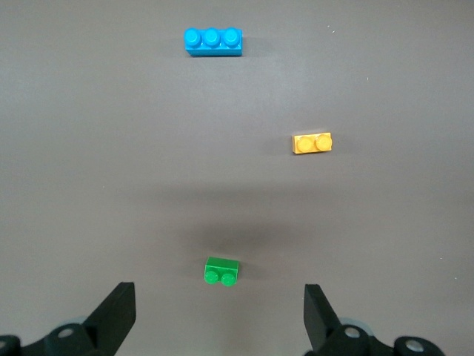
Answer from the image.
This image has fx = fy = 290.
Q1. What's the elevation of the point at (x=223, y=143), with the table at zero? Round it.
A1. Approximately 0 cm.

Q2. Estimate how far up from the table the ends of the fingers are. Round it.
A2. Approximately 39 cm.

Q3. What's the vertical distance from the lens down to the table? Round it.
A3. Approximately 54 cm.

